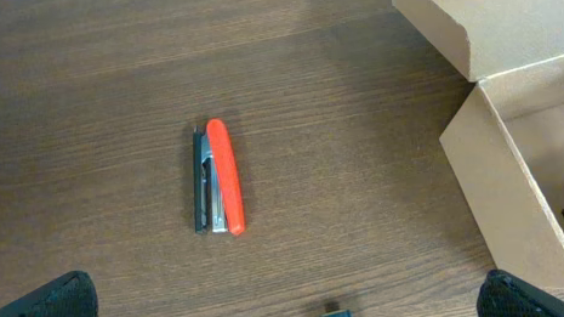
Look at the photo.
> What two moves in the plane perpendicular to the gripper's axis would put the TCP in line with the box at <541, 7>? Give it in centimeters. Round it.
20 cm to the right / 4 cm up
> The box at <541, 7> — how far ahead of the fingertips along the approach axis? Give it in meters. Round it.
0.26 m
